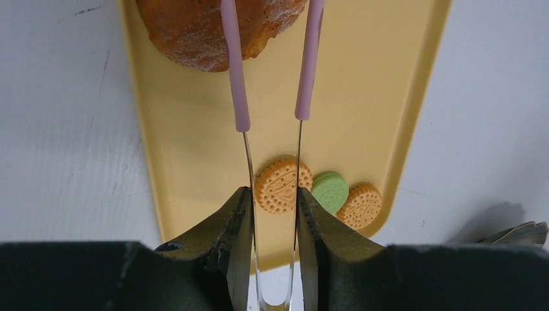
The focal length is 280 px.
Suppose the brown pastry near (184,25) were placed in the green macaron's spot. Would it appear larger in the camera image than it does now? no
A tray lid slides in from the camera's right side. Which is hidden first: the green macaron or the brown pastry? the green macaron
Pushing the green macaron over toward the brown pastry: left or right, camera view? left
